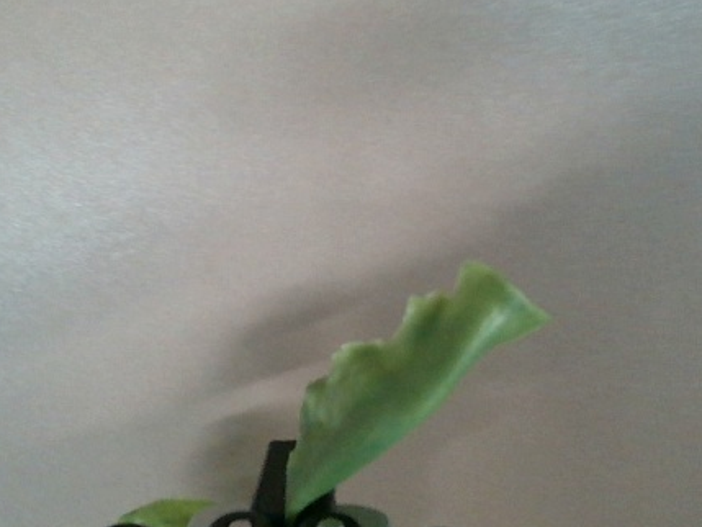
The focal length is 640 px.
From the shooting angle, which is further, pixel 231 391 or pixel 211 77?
pixel 231 391

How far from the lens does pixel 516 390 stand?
0.210 metres

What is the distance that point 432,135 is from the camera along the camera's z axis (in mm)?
190

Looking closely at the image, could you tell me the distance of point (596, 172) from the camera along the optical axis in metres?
0.195

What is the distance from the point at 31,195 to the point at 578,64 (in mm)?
167

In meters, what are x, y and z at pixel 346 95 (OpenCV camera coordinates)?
(-0.001, -0.049, 0.186)

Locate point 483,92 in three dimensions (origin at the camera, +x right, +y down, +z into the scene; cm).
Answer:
(3.9, -5.1, 18.8)

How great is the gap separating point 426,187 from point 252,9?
2.84 inches

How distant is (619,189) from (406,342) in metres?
0.094

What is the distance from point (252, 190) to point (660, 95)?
12.6 centimetres

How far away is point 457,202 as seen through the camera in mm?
195

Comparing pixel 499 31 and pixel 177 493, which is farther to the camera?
pixel 177 493

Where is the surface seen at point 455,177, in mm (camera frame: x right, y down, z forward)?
(32, -26, 193)

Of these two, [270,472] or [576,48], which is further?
[576,48]

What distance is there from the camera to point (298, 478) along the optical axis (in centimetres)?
14.0

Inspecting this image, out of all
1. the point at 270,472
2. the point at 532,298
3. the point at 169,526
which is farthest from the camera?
the point at 532,298

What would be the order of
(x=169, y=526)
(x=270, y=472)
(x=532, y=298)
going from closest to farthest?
1. (x=270, y=472)
2. (x=169, y=526)
3. (x=532, y=298)

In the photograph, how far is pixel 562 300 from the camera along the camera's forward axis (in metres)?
0.204

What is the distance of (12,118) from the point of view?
182 millimetres

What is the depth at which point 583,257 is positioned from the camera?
20.1 centimetres

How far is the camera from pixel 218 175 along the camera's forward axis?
189 mm

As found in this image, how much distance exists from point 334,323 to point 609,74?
0.368ft

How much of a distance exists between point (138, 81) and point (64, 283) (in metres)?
0.066
